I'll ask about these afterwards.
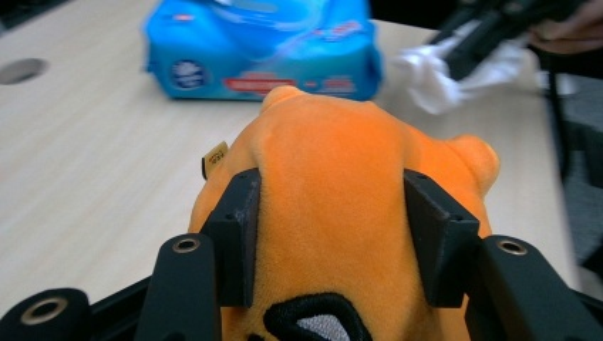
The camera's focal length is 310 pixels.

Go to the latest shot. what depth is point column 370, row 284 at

3.3 in

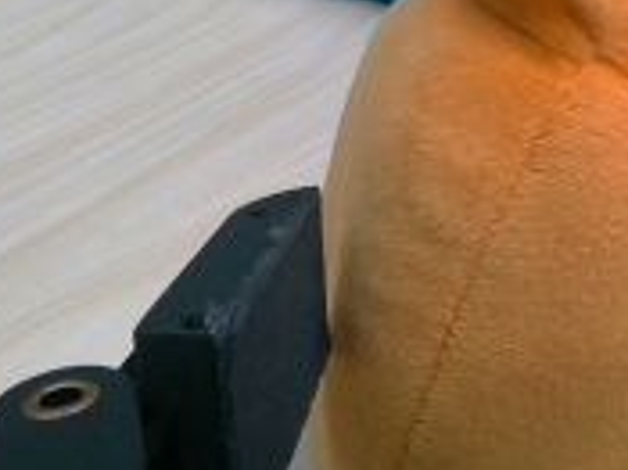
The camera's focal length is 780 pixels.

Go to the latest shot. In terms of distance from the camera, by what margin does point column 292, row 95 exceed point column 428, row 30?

7.3 in

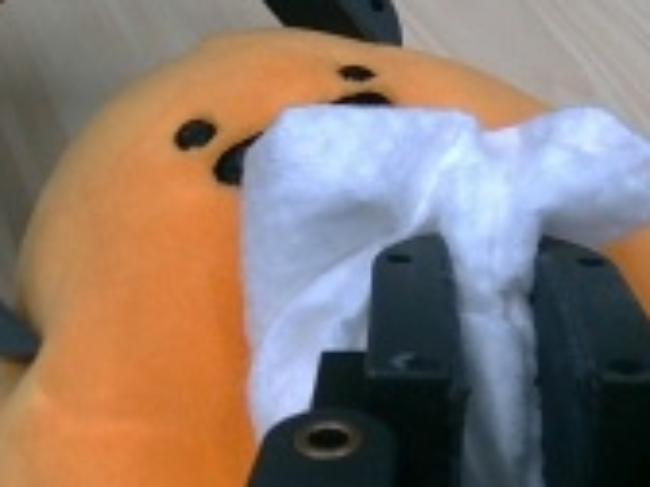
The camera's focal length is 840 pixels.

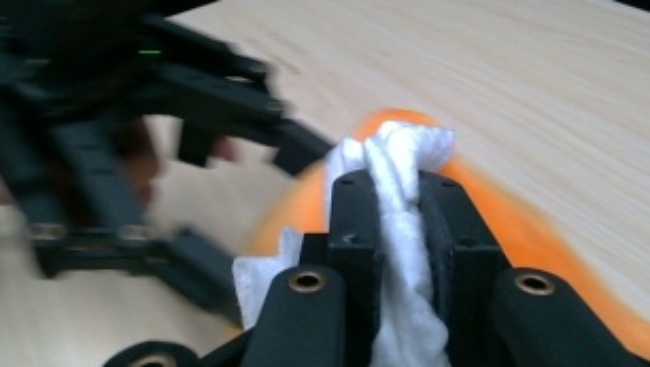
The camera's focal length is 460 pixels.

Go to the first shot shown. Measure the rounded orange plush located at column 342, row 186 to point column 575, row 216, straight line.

48.5 in

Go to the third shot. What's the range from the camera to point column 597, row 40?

10.8 in

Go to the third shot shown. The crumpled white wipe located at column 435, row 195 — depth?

4.0 in

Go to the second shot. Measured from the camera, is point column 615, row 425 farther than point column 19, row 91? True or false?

False

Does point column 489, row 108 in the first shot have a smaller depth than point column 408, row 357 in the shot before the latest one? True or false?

False

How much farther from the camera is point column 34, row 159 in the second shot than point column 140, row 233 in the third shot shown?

5.3 in

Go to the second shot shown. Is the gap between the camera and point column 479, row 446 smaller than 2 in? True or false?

False

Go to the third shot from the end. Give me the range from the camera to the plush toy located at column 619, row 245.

3.0 in

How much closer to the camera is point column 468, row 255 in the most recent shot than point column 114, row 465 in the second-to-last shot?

0.9 in

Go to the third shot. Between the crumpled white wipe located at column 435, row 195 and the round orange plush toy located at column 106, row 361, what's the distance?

1.7 in

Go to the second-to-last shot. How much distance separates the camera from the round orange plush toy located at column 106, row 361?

4.0 in

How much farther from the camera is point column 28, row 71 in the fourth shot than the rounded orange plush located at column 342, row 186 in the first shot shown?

2.1 in

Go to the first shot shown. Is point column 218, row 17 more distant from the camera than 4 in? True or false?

True

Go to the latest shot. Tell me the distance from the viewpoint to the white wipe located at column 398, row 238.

3.5 in

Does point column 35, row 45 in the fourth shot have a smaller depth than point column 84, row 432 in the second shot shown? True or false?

False

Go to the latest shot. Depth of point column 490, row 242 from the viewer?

2.9 in

